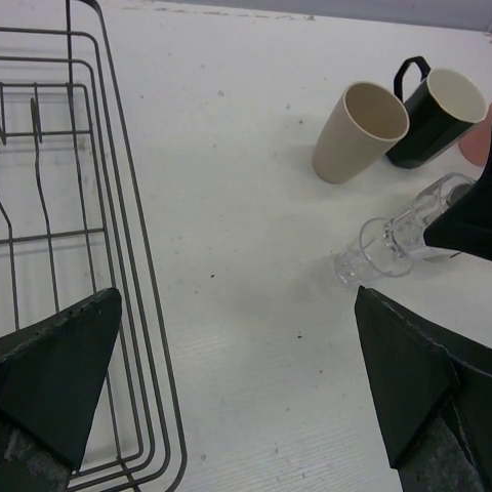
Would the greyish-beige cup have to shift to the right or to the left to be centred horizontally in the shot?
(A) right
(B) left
(B) left

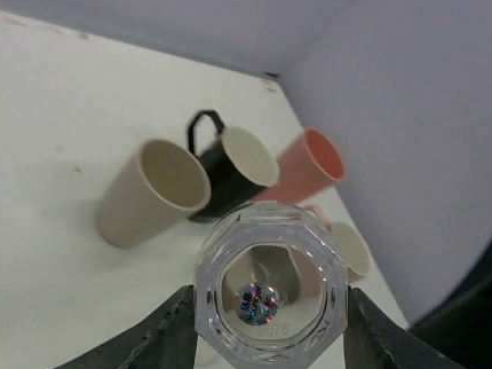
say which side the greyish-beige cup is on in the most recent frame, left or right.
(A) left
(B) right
(A) left

